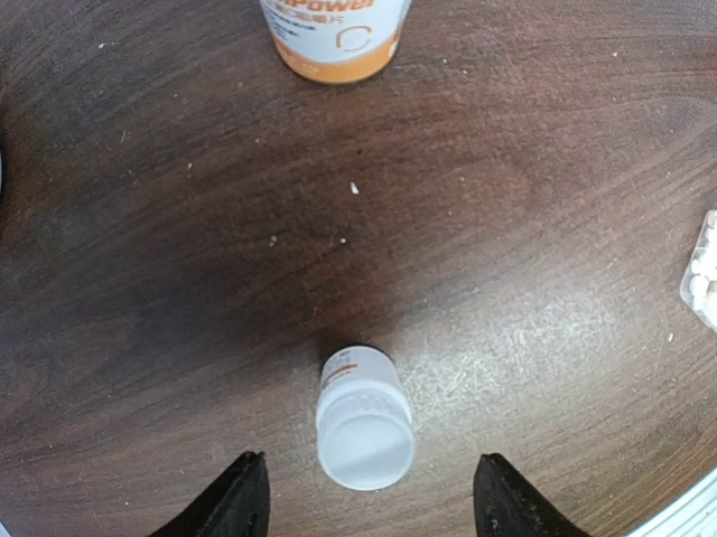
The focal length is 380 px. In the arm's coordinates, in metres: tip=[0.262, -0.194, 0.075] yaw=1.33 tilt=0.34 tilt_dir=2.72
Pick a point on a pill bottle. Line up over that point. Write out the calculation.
Pill bottle: at (337, 41)
Where the gripper would land: (371, 456)
Gap right in the picture ≈ -0.010 m
Gap up in the picture ≈ 0.126 m
Picture right, in the arm's axes = (cos(yaw), sin(yaw)) = (cos(1.33), sin(1.33)) = (0.238, 0.971)
Picture up, in the arm's axes = (-sin(yaw), cos(yaw)) = (-0.971, 0.238)
Move = gap right · picture right + gap up · picture up = -0.010 · (0.238, 0.971) + 0.126 · (-0.971, 0.238) = (-0.125, 0.020) m
New position = tip + move = (0.262, -0.194) + (-0.125, 0.020) = (0.137, -0.174) m
Length of the move = √((-0.125)² + 0.020²) = 0.127 m
Lined up before the move (within 0.02 m)? 0.127 ≥ 0.02, so no
